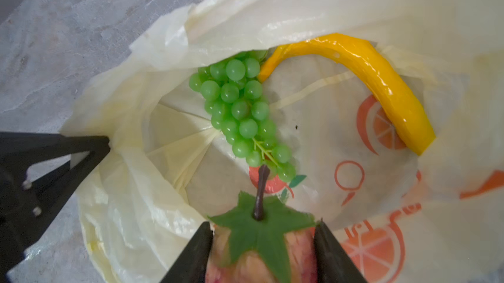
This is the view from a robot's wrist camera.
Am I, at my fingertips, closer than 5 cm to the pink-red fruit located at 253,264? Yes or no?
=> Yes.
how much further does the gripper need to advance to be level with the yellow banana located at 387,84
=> 11.8 cm.
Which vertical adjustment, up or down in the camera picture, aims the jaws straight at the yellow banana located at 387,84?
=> Up.
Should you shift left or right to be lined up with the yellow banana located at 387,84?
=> Right.
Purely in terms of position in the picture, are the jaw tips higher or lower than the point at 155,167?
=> Lower.
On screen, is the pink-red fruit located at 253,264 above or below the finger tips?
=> Below.
